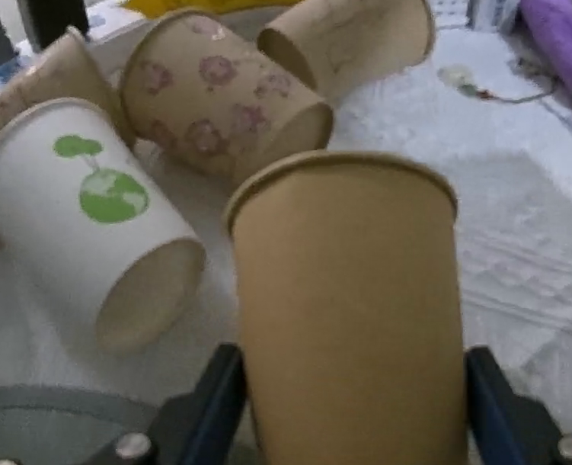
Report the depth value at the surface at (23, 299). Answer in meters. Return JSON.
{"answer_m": 0.190}
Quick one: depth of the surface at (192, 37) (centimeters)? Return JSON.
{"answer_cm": 19.1}
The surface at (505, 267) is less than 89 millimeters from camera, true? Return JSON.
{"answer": false}
